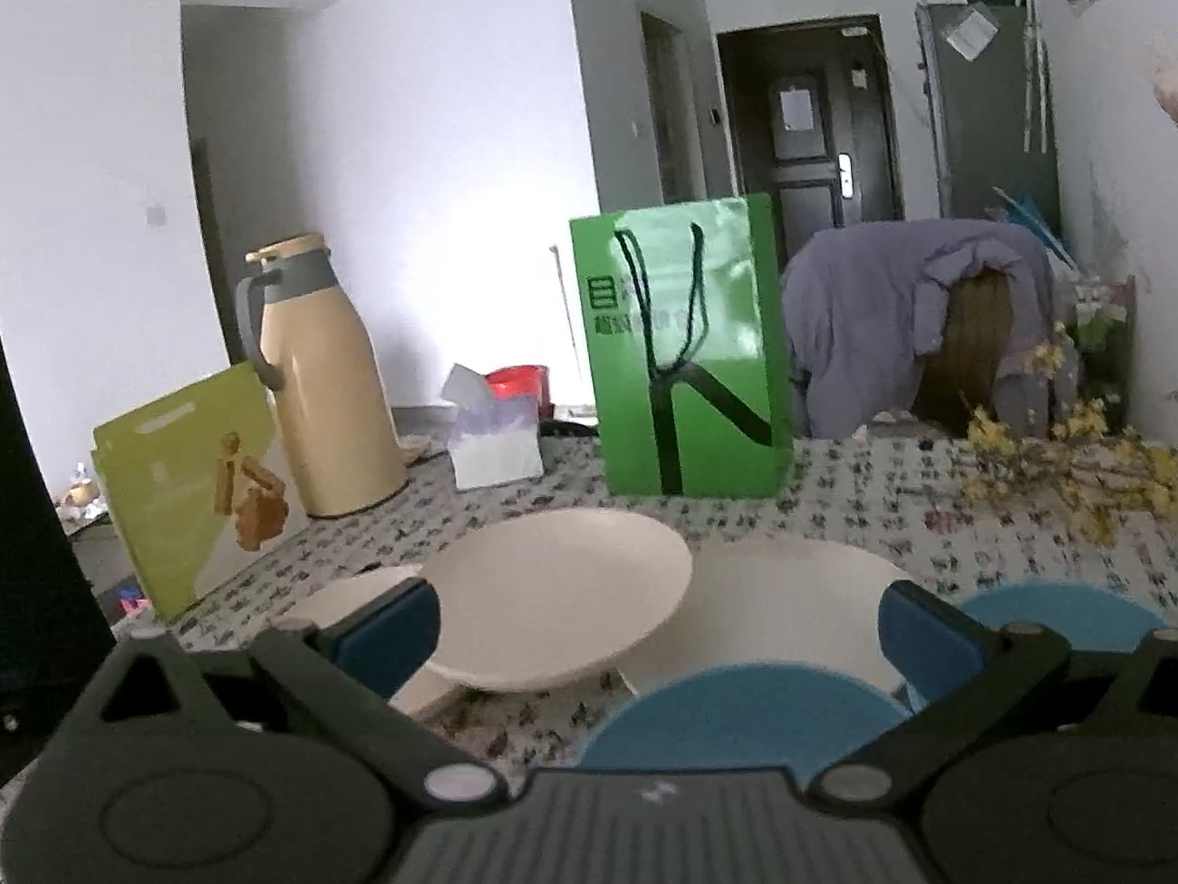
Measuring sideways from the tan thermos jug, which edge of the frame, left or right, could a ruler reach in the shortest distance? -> left
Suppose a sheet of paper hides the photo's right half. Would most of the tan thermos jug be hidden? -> no
